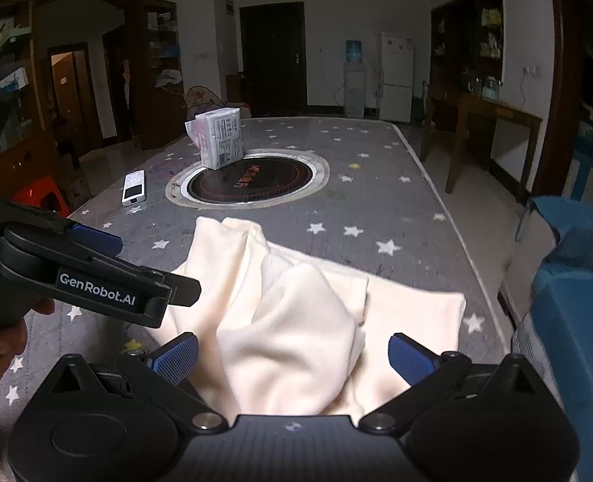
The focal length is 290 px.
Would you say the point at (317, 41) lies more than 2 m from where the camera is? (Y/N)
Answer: Y
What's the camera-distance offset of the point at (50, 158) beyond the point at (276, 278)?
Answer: Just about 1.44 m.
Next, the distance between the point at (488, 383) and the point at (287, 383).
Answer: They're about 0.12 m apart.
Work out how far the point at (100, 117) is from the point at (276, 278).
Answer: Approximately 5.28 m.
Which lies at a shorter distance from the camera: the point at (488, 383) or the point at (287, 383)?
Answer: The point at (488, 383), I think.
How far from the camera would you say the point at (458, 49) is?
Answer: The point at (458, 49) sits about 2.97 m away.
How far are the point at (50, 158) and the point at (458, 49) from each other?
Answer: I'd say 4.77 m.
